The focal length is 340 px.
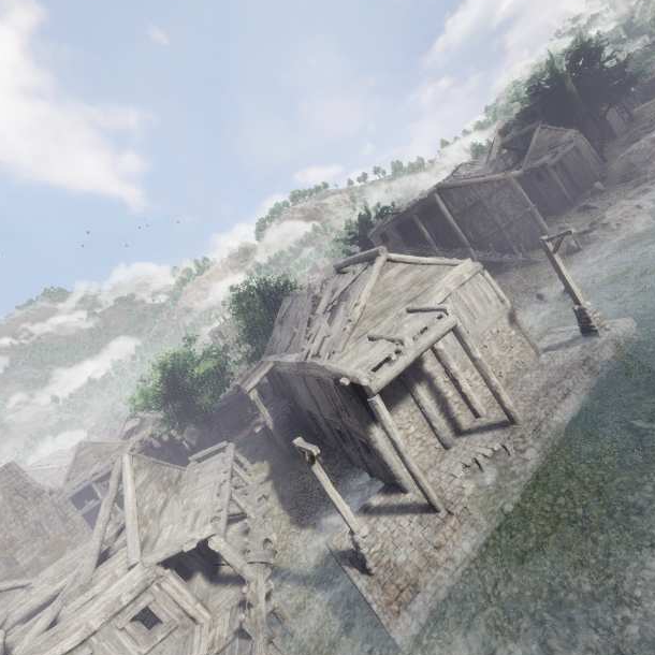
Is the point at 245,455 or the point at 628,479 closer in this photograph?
the point at 628,479

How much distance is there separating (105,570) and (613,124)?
6688 centimetres

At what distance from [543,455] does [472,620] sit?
19.9ft

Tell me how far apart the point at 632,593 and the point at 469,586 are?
3980mm

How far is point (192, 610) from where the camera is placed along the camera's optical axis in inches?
466

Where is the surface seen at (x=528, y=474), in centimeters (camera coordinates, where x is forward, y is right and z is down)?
(1236, 718, 523)

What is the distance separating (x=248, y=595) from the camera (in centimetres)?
1125

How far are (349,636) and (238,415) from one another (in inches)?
1190

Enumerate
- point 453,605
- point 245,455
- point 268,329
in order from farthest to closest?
point 268,329 → point 245,455 → point 453,605

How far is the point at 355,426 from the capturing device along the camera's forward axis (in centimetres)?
1427

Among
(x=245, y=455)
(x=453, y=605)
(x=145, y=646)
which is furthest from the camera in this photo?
(x=245, y=455)

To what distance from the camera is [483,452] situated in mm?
13004

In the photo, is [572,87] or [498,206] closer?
[498,206]

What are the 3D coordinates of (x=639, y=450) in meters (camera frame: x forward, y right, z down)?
(10.81, 9.71, 3.83)

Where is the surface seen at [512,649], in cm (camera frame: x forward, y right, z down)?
(841, 449, 781)

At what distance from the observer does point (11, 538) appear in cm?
2320

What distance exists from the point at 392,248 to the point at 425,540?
2553cm

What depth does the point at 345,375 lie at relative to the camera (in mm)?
12192

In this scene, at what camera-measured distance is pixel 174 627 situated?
38.5 feet

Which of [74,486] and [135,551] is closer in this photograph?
[135,551]

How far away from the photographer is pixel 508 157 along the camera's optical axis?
193 feet

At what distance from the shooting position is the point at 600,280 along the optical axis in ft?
68.7

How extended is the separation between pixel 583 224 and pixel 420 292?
71.8ft
